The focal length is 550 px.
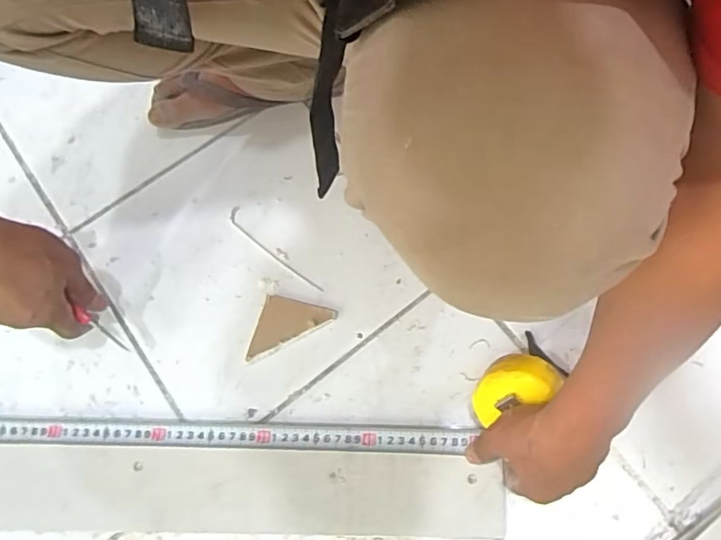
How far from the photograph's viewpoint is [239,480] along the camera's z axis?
1.663ft

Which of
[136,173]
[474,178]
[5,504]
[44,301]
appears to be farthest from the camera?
[136,173]

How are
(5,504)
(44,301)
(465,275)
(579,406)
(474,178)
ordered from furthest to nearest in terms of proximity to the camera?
(5,504) > (44,301) > (579,406) > (465,275) > (474,178)

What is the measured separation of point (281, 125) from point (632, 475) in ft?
1.692

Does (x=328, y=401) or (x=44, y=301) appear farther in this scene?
(x=328, y=401)

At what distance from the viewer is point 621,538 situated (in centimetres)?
46.2

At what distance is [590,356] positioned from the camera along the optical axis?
0.358 m

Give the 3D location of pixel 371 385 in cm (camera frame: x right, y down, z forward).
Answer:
(1.3, 11.1, 53.4)

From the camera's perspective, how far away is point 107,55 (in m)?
0.393

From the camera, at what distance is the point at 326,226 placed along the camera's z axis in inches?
23.31

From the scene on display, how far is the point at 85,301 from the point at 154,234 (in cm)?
11.4

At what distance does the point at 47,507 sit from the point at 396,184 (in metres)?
0.501

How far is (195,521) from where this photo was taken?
502 millimetres

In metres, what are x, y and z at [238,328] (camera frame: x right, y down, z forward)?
(-0.119, 0.058, 0.568)

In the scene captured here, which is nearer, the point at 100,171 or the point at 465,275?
the point at 465,275

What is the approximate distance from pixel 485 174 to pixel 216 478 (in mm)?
425

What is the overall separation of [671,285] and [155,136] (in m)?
0.568

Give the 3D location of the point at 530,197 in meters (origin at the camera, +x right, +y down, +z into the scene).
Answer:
(0.061, -0.026, 0.188)

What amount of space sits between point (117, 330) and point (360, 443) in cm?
27.1

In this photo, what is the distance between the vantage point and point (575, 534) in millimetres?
469

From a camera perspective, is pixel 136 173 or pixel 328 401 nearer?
pixel 328 401

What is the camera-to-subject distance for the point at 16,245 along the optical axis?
17.95 inches

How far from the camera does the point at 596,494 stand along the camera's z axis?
0.475 metres
